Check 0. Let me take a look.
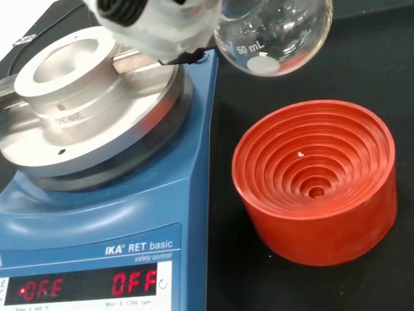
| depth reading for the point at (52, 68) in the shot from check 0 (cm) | 29 |
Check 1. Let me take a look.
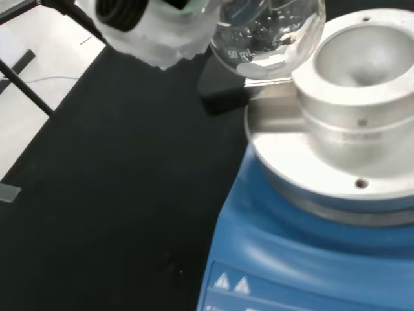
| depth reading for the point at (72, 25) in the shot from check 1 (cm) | 257 |
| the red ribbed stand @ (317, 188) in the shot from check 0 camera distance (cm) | 27 |
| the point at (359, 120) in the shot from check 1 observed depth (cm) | 20 |
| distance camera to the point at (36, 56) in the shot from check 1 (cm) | 246 |
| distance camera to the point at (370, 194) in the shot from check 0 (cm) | 20 |
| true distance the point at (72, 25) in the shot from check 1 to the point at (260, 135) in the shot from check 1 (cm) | 264 |
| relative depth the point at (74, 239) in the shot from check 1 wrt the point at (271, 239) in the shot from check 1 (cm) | 13 |
